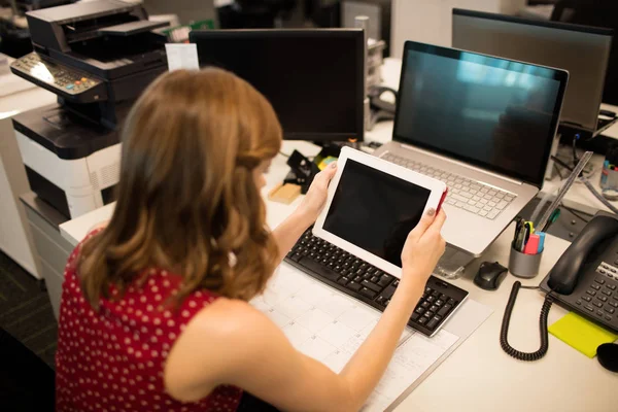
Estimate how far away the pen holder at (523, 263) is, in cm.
128.9
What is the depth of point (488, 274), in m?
1.275
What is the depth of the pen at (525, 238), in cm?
127.1
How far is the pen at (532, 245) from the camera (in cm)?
126.8
